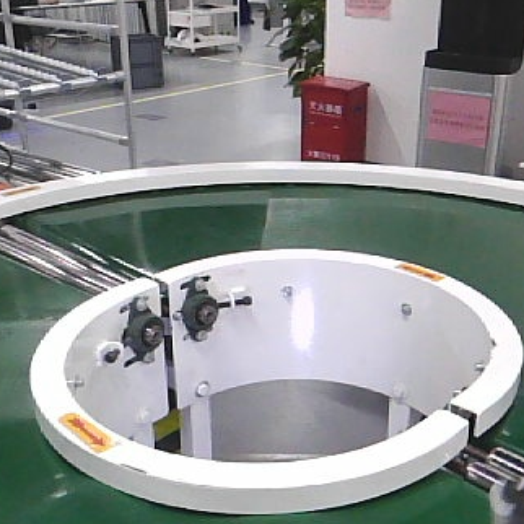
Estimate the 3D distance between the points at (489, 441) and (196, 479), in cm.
35.0
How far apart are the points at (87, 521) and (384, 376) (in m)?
0.661
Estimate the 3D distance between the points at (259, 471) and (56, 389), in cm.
28.6
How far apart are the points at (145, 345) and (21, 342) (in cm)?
17.3
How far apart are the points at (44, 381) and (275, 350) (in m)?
0.500
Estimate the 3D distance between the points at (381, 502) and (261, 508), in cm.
12.3
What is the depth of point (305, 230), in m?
1.547
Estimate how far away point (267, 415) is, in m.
2.333
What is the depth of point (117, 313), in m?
1.142
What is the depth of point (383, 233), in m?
1.532
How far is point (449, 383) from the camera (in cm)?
121.5
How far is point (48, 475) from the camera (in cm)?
86.2
